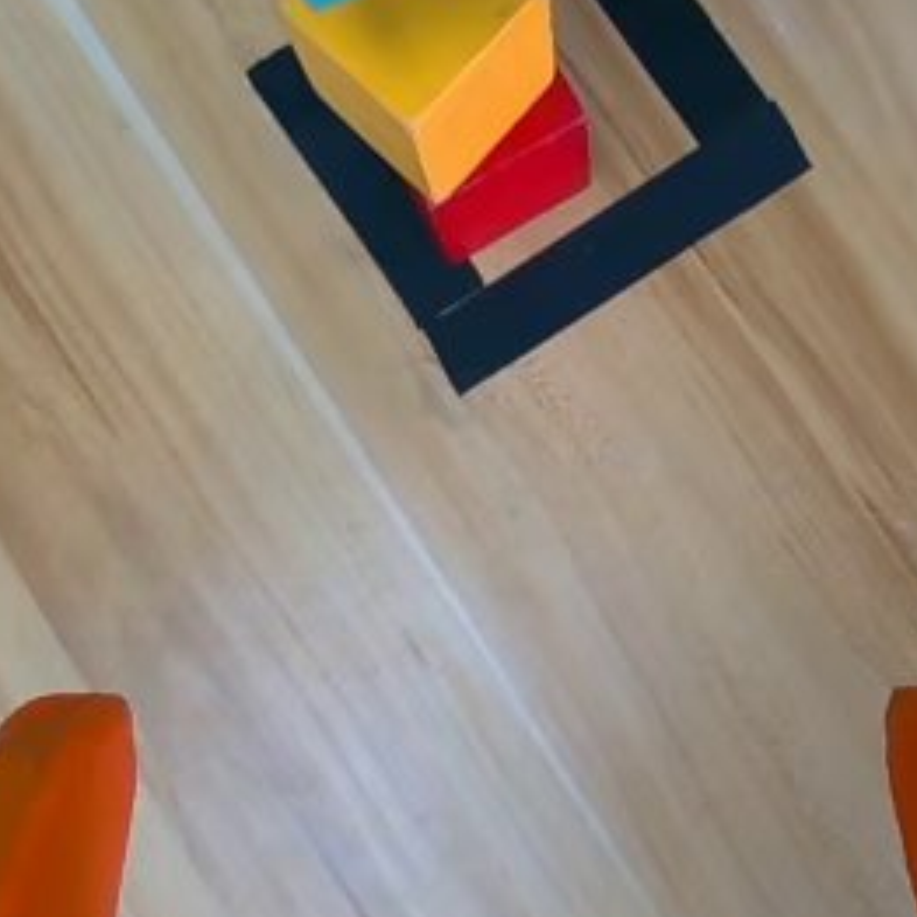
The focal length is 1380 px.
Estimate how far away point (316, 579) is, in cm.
34.4
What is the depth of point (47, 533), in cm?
35.2
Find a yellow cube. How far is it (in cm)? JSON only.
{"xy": [432, 64], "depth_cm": 26.2}
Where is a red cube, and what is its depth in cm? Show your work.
Location: (540, 162)
Opposite edges: (437, 243), (585, 120)
Apparent span = sqrt((585 - 437)^2 + (243 - 120)^2) = 192 px
Physical span: about 4.5 cm
Distance = focal length * physical span / apparent span = 1380 * 4.5 / 192 = 32.3 cm
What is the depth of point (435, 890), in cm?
33.8
